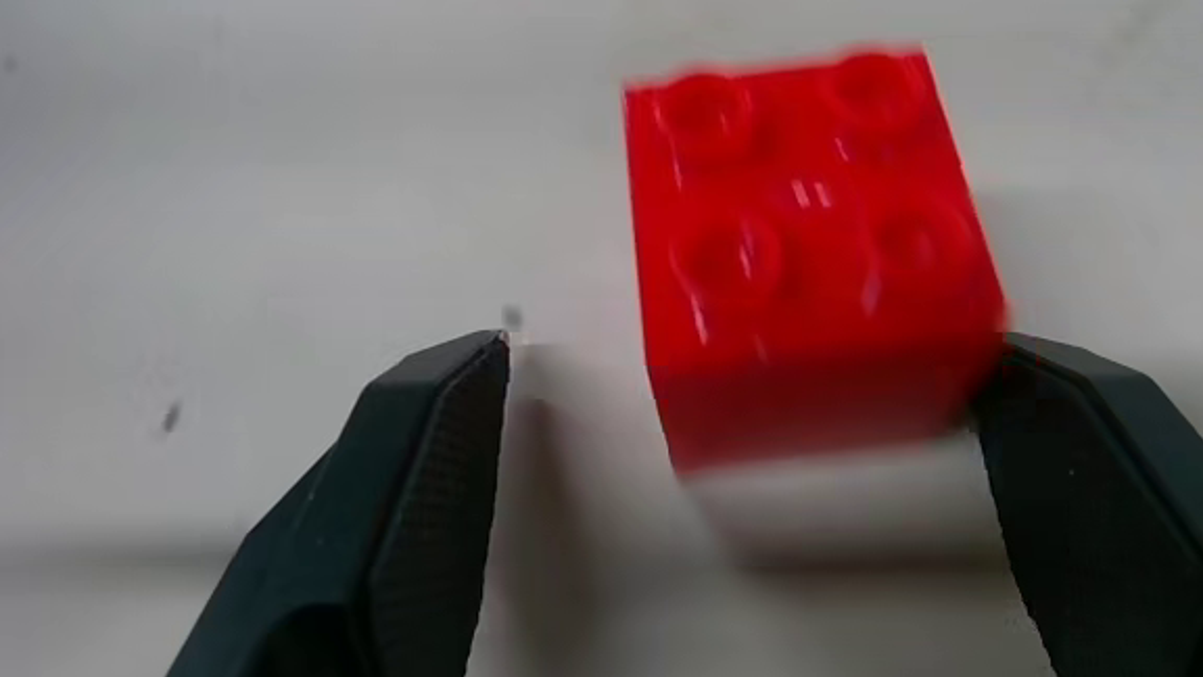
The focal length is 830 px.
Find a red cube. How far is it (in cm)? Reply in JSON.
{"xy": [823, 312], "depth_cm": 7.8}
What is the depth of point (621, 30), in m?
0.132
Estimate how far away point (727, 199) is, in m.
0.085
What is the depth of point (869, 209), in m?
0.082
